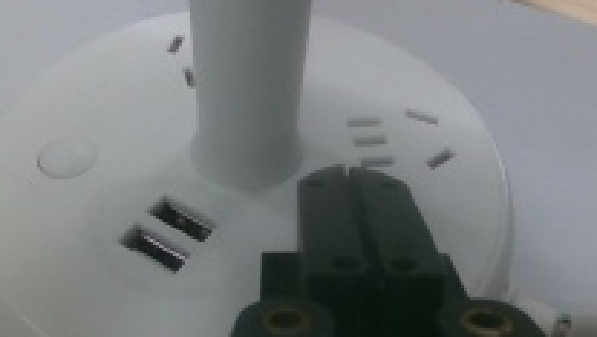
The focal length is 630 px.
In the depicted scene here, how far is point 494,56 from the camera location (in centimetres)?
22.0

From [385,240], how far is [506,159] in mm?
113

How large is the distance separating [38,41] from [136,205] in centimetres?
11.1

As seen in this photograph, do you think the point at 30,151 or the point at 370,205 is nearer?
the point at 370,205

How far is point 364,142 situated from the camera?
0.141 metres

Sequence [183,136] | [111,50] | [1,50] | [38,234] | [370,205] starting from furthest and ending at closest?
[1,50] → [111,50] → [183,136] → [38,234] → [370,205]

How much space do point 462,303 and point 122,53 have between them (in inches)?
4.52

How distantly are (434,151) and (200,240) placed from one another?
0.057 meters

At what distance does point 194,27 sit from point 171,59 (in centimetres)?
4.8

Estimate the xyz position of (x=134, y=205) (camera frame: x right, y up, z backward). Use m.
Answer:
(-0.032, -0.007, -0.123)

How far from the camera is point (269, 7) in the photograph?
0.100 meters

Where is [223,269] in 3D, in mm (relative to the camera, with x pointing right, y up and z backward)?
(-14, -19, -114)

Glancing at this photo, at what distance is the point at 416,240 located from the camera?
84 millimetres

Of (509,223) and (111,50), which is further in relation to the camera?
(111,50)

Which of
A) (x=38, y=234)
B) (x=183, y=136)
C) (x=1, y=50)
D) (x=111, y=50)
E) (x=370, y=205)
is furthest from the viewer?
(x=1, y=50)

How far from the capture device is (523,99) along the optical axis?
0.672ft

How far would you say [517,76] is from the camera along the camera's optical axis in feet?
0.698

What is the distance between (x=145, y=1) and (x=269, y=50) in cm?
14.1

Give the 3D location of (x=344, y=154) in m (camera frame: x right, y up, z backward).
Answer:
(0.010, 0.003, -0.138)

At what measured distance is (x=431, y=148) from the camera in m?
0.142

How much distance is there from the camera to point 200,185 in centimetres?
12.8

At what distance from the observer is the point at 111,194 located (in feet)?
0.410

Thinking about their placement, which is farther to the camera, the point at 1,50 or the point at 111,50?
the point at 1,50
